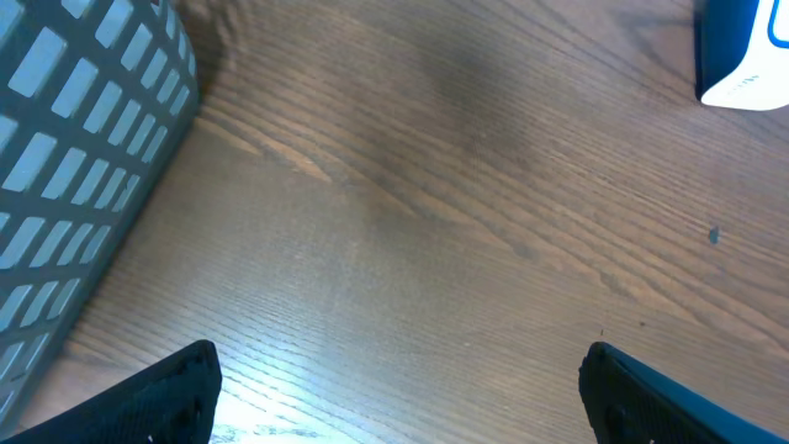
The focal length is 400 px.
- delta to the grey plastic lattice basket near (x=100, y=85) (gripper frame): 6 inches to the left / 2 inches up / 5 inches forward
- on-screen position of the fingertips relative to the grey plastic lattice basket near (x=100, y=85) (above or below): below
